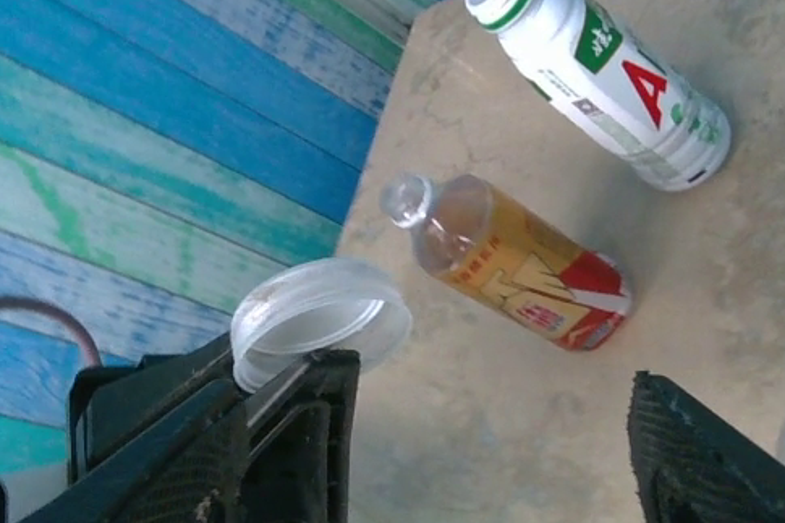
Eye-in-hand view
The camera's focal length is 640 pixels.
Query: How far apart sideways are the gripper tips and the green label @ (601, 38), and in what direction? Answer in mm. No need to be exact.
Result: 89 right
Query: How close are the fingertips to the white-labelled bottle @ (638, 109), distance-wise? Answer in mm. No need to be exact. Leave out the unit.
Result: 307
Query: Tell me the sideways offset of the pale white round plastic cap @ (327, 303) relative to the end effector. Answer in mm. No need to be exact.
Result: 24 left
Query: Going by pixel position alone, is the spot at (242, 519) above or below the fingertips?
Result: below
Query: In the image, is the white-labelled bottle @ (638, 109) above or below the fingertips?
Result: above
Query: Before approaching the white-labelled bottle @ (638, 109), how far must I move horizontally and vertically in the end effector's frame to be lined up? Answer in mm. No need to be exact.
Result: 117 right, 53 down
